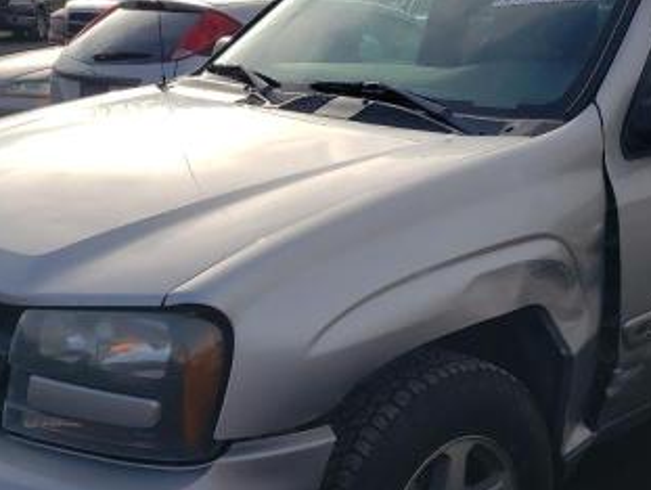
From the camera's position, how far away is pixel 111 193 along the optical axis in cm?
258

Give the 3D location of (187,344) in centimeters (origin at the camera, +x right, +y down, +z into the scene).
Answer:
(-26, 19, 212)

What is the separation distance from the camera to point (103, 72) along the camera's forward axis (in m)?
8.15

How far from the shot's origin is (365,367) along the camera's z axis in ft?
7.46

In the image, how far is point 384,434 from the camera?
90.3 inches

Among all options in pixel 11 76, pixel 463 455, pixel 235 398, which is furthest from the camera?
pixel 11 76

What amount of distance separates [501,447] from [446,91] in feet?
3.53

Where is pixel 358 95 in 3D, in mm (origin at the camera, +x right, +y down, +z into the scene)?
(99, -437, 3206)

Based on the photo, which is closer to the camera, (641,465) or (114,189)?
(114,189)

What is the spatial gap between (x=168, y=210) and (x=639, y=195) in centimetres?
127

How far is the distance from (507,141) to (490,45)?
0.57 metres

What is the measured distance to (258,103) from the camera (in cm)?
336

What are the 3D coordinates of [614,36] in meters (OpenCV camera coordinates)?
(0.81, -0.58, 3.02)

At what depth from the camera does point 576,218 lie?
275 cm

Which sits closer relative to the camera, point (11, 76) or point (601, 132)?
point (601, 132)

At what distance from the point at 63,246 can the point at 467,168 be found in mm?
942

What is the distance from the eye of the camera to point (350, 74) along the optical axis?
3.43m

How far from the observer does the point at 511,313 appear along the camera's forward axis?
8.76 feet

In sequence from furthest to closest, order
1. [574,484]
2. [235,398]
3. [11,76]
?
[11,76], [574,484], [235,398]

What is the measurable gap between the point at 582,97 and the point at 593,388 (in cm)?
79

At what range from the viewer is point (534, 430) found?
2658 mm

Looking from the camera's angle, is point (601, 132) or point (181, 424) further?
point (601, 132)

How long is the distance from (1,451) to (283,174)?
881mm
